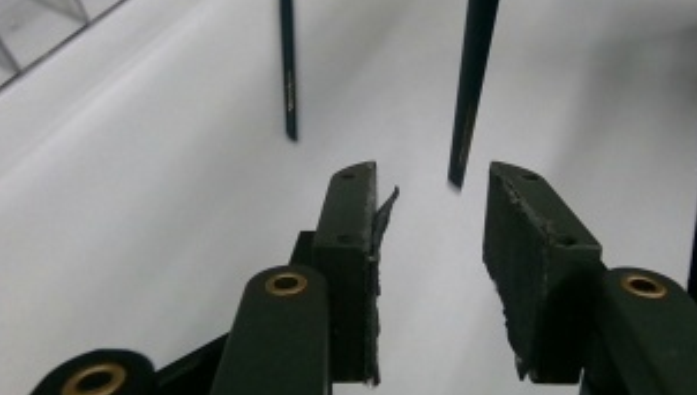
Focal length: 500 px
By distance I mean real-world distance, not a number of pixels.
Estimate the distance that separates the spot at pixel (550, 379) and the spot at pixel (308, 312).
4.2 centimeters.
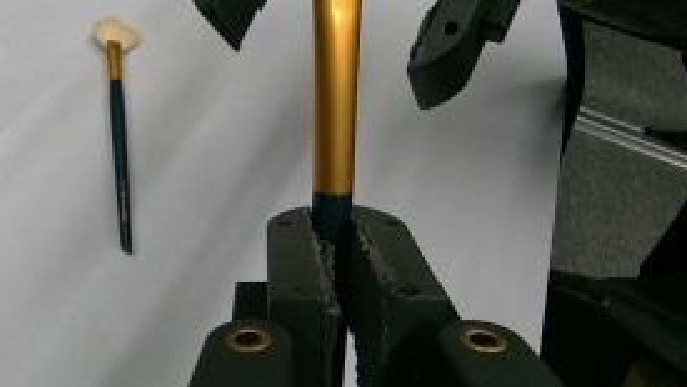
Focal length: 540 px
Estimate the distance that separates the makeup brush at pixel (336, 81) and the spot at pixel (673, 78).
178.5 centimeters.
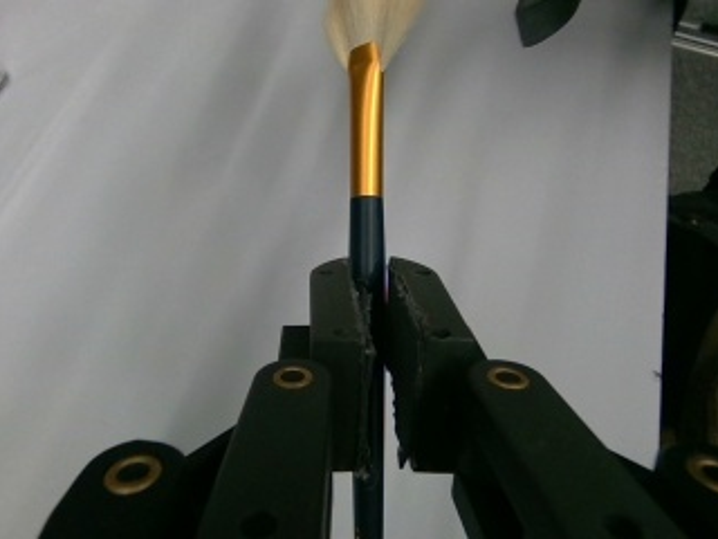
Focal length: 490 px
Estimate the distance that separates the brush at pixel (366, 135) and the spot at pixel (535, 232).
14.8 centimeters.
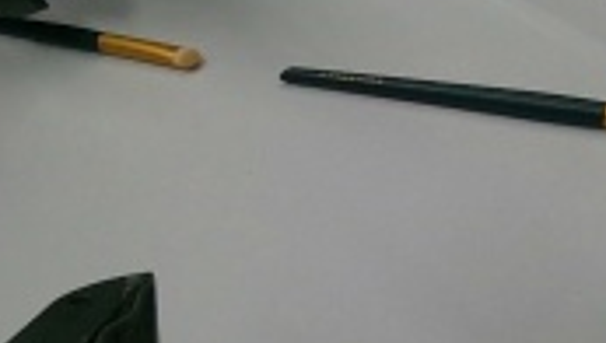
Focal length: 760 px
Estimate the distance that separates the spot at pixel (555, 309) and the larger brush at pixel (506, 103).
8.0 centimeters.
